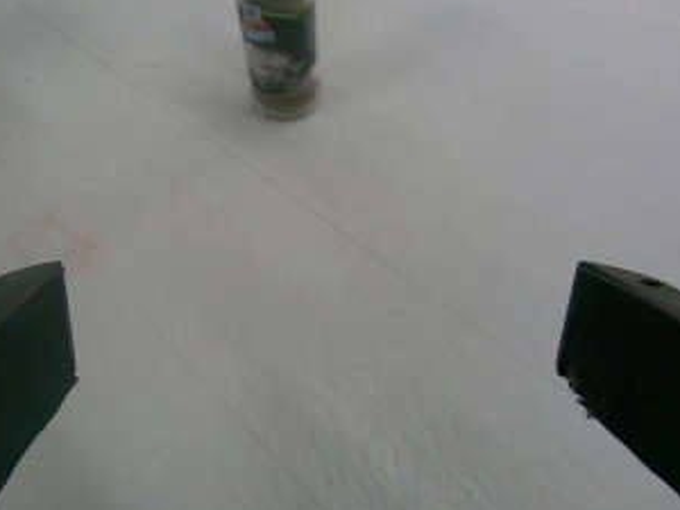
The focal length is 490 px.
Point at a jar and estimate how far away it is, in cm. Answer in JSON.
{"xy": [277, 51], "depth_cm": 23.8}
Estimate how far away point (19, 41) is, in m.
0.350
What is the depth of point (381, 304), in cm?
21.1
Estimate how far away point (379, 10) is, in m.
0.324
